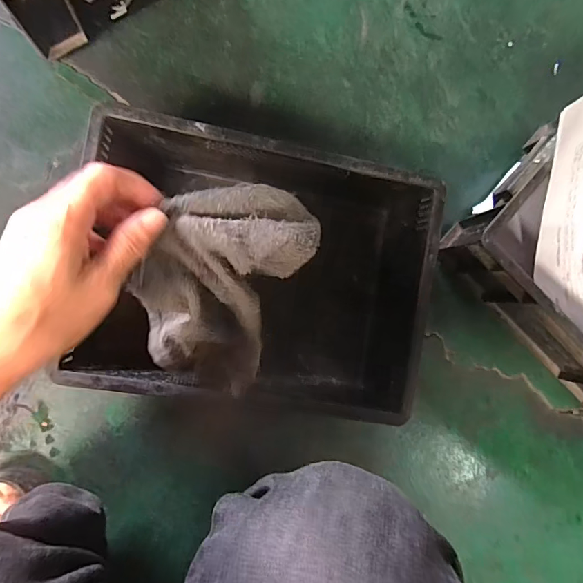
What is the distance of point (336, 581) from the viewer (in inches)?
6.58

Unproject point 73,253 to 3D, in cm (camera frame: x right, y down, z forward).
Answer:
(-10.9, -1.9, 21.8)

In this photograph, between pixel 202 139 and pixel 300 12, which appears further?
pixel 300 12

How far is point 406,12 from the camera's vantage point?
56.1 centimetres

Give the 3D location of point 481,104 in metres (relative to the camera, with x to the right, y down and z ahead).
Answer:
(0.250, -0.246, 0.574)

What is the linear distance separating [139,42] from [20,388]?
0.412 meters

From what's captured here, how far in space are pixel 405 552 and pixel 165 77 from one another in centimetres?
52.2

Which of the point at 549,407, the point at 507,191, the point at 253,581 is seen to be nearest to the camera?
the point at 253,581

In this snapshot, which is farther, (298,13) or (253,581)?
(298,13)

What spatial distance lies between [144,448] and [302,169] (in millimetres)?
371

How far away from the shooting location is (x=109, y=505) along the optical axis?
48.5cm

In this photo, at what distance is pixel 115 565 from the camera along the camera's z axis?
0.478 m

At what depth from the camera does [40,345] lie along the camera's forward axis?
0.208 metres

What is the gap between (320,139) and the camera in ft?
1.788

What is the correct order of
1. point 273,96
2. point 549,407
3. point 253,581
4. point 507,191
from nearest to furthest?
1. point 253,581
2. point 507,191
3. point 273,96
4. point 549,407

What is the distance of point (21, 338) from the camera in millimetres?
201

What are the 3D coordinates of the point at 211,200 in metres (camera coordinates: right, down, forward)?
(-0.051, -0.058, 0.276)

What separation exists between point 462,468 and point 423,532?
0.410m

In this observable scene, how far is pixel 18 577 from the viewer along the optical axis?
169mm

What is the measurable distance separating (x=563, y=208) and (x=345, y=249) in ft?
0.832

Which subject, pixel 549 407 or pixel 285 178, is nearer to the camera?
pixel 285 178

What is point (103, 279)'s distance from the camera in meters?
0.227

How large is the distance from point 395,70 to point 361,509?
21.05 inches
